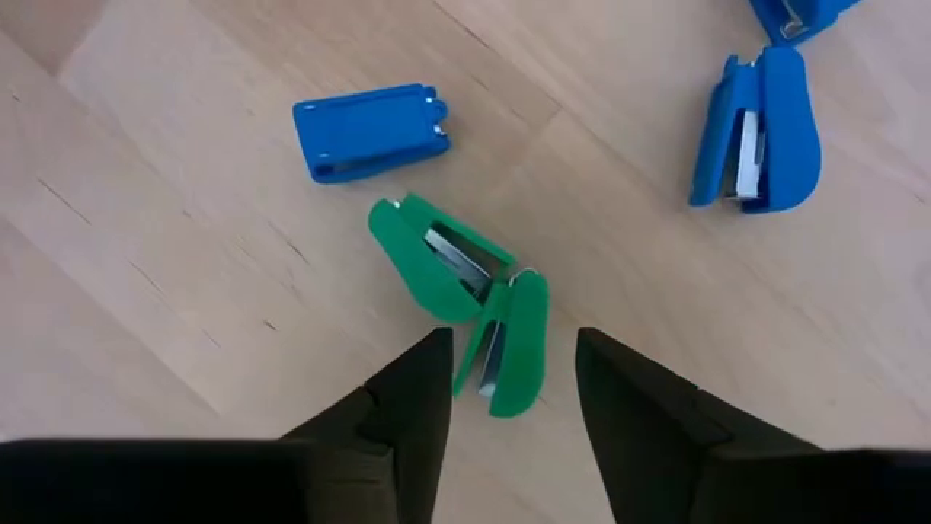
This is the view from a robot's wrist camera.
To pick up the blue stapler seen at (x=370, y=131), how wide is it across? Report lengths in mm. 22 millimetres
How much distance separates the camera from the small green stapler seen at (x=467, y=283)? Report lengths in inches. 5.0 inches
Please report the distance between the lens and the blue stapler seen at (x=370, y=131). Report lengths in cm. 11.9 centimetres
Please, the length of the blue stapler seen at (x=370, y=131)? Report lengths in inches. 1.4 inches
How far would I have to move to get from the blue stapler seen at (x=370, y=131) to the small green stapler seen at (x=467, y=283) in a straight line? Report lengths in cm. 4.6 centimetres
